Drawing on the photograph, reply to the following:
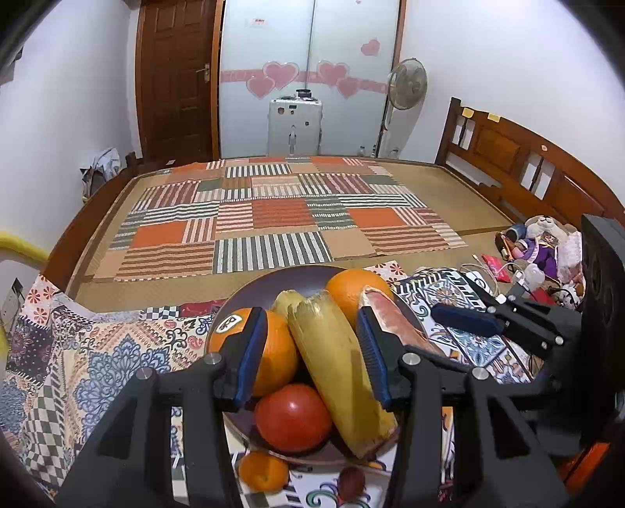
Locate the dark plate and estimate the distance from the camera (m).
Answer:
(254, 289), 0.232 m

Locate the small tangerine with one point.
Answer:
(263, 471)

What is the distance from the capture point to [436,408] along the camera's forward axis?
51mm

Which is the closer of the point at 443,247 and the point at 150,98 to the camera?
the point at 443,247

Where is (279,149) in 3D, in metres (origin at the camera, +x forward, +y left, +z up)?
(1.575, 0.240, 0.726)

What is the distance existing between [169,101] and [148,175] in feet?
5.020

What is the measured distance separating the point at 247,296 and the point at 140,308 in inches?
14.67

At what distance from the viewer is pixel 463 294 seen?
10.80 inches

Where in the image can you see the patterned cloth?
(117,364)

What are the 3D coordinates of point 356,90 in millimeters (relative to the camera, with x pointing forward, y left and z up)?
(1699, -374, 1391)

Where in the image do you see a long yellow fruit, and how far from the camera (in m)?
[340,383], 0.124 m

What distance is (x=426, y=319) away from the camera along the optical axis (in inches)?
9.64

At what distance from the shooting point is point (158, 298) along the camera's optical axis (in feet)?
1.446

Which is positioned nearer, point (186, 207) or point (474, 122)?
point (186, 207)

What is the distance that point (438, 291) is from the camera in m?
0.278

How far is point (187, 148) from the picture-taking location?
2125mm

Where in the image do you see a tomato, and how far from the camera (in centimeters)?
[293,416], 11.4 centimeters

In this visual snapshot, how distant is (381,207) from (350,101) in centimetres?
146.8

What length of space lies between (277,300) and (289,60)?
198.0 centimetres

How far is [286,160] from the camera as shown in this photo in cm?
112.1

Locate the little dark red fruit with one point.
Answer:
(350, 481)

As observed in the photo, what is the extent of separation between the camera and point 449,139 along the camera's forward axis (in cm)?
131.8

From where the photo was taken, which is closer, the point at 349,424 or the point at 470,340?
the point at 349,424
